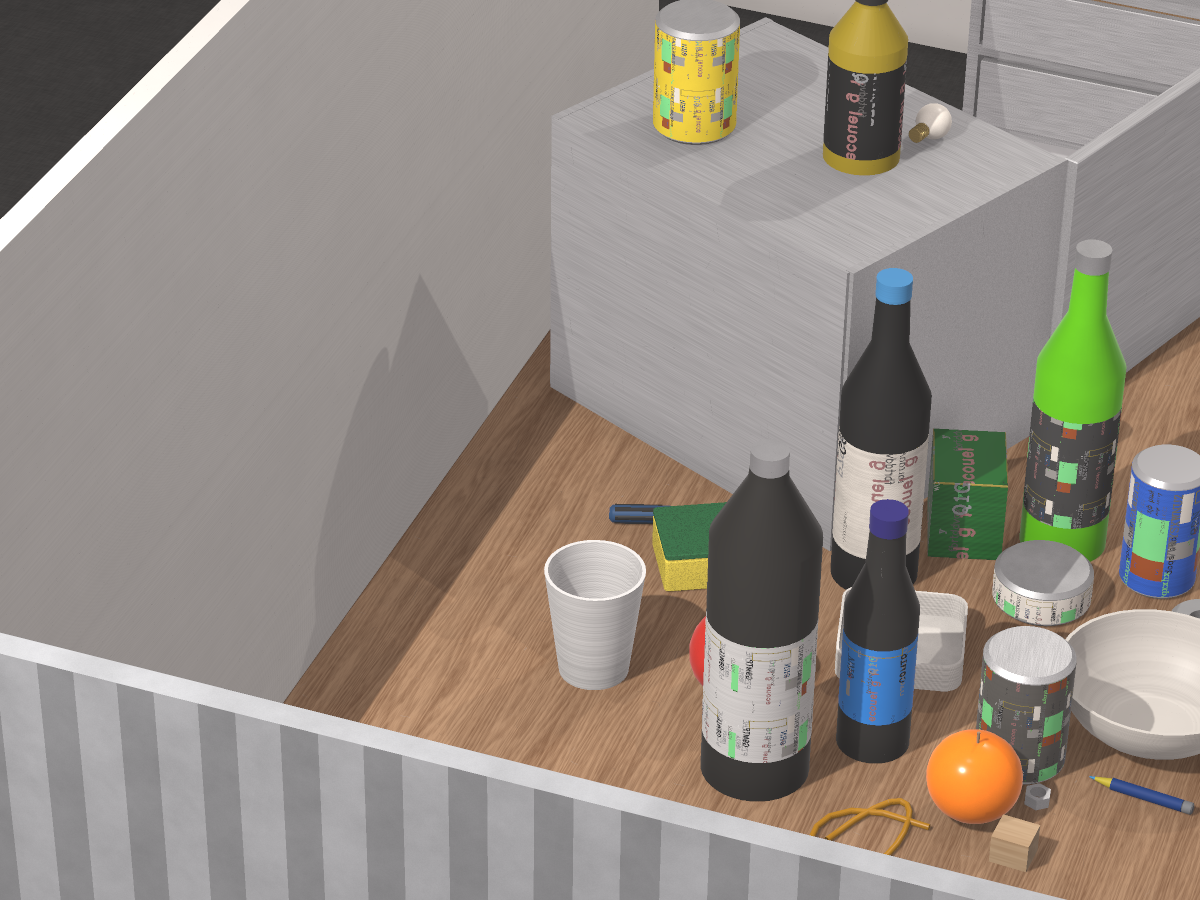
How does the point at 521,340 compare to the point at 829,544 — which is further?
the point at 521,340

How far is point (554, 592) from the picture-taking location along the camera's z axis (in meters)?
2.839

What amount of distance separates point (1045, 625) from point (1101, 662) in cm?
8.7

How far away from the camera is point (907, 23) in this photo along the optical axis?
539.9cm

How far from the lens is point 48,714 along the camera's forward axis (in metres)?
2.304

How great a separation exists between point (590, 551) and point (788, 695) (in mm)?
254

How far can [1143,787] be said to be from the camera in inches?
109.52

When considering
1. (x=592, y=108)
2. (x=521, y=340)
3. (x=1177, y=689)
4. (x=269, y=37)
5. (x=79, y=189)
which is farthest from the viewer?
(x=521, y=340)

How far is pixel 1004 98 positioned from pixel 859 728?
1.830 metres

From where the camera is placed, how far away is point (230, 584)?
112.33 inches

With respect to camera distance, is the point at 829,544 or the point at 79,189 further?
the point at 829,544

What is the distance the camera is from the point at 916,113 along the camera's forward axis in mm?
3117

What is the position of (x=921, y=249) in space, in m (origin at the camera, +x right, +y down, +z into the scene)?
(0.272, -0.170, 2.948)

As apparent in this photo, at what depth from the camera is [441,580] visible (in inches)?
118.62

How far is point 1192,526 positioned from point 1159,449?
7.2cm

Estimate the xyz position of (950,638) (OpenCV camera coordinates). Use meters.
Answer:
(0.297, 0.160, 2.949)

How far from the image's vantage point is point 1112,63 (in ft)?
14.386
